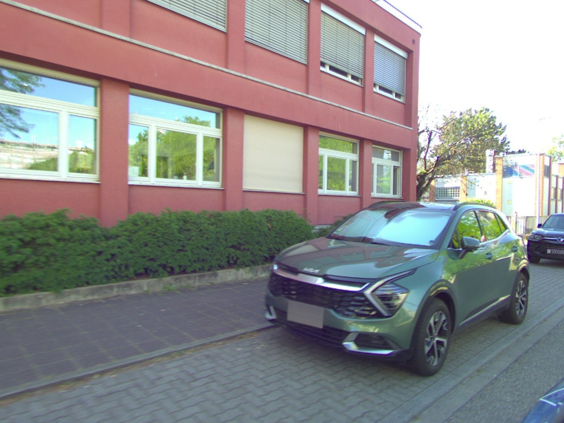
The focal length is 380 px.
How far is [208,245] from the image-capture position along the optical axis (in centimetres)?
672

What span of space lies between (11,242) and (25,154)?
7.65m

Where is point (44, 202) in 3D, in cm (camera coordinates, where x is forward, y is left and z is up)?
(638, 423, 16)

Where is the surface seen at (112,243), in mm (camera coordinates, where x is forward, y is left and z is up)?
(5547, 2585, -468)

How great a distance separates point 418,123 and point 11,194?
565 inches

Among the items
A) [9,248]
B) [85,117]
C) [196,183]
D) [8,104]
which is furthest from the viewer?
[196,183]

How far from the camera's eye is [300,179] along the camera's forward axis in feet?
37.1

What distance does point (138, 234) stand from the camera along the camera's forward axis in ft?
19.1

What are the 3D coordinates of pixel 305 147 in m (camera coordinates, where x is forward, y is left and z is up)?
(11.32, -0.69, 1.83)

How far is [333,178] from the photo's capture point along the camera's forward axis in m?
14.7

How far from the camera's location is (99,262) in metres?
5.44

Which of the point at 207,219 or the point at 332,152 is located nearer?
the point at 207,219

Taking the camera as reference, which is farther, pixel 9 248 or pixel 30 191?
pixel 30 191

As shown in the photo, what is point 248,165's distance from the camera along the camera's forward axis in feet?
32.3

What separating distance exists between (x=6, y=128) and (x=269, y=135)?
7685mm

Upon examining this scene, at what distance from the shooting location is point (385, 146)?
1479 cm

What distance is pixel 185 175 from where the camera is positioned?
8.68 metres

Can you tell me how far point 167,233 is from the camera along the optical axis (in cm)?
617

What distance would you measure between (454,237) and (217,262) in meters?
4.13

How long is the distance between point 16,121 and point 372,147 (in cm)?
1147

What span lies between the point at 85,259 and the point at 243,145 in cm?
513

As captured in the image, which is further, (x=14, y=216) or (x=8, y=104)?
(x=8, y=104)

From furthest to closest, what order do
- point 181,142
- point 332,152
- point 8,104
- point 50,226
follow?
1. point 332,152
2. point 181,142
3. point 8,104
4. point 50,226
